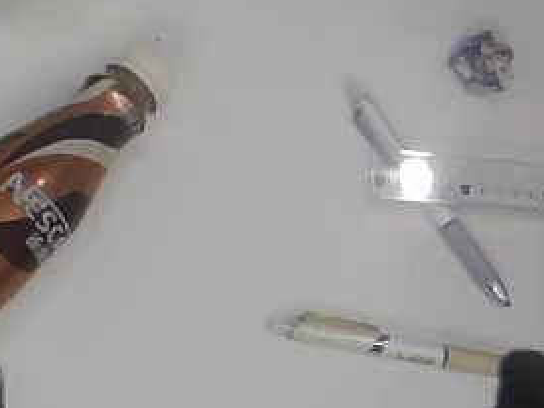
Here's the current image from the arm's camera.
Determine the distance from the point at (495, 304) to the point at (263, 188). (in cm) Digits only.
14.2

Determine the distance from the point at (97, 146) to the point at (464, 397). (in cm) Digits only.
23.2

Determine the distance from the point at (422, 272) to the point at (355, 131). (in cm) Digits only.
8.5

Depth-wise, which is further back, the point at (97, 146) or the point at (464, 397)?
point at (464, 397)

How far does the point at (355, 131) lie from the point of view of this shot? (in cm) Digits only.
53.7

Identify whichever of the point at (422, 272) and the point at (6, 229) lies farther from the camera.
point at (422, 272)

